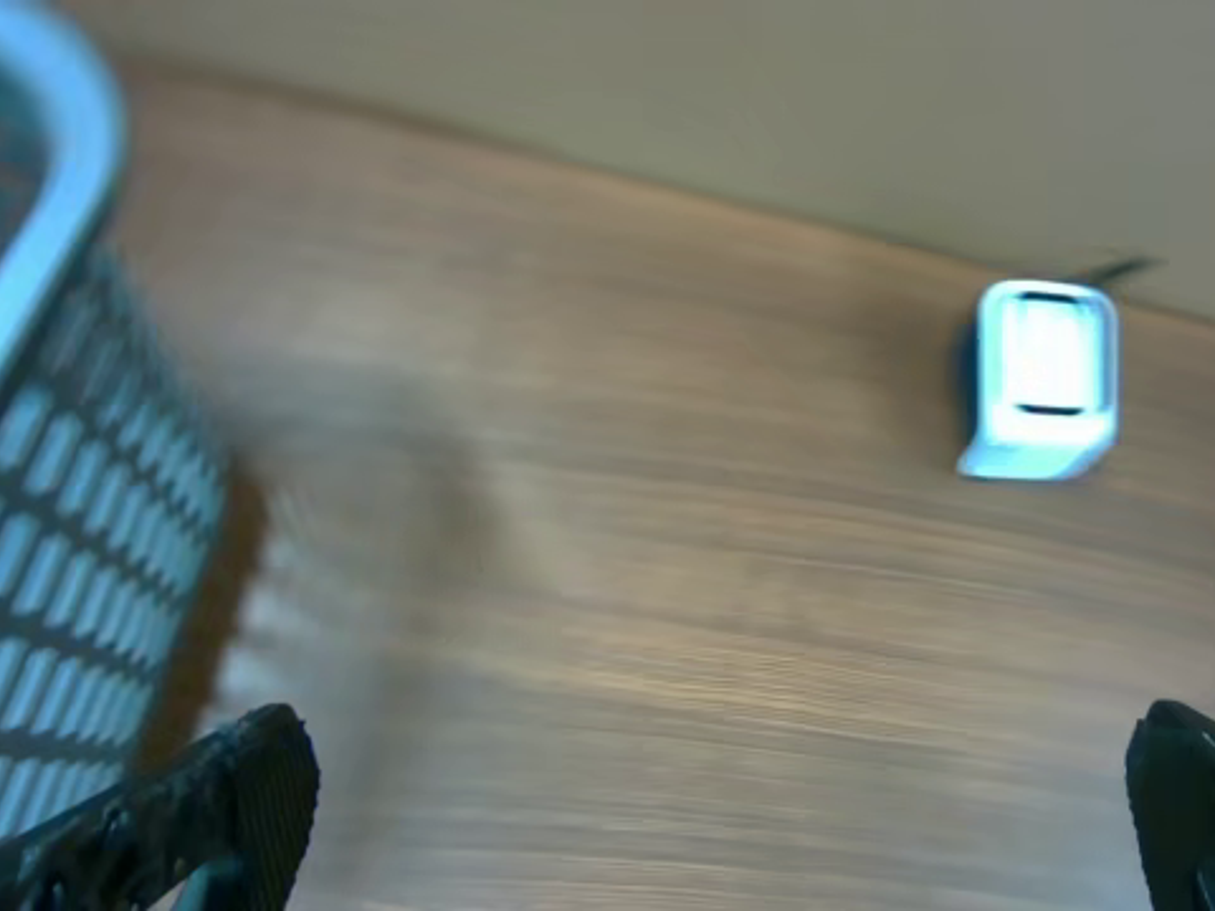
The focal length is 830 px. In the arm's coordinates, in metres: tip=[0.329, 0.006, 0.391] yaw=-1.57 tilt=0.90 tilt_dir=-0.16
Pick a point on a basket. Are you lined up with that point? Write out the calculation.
Basket: pixel (69, 459)
Where the gripper would land if lowered vertically: (580, 812)
Error right in the image ≈ -0.192 m
Error up in the image ≈ 0.106 m
Image right, in the arm's axes = (cos(yaw), sin(yaw)) = (cos(-1.57), sin(-1.57)) = (0.001, -1.000)
Image up, in the arm's axes = (-sin(yaw), cos(yaw)) = (1.000, 0.001)
Move = error right × image right + error up × image up = -0.192 × (0.001, -1.000) + 0.106 × (1.000, 0.001) = (0.106, 0.192) m
Target = tip + move = (0.329, 0.006) + (0.106, 0.192) = (0.435, 0.198) m
Length of the move = √(0.106² + 0.192²) = 0.219 m
Lined up (within 0.02 m)? 0.219 ≥ 0.02, so no
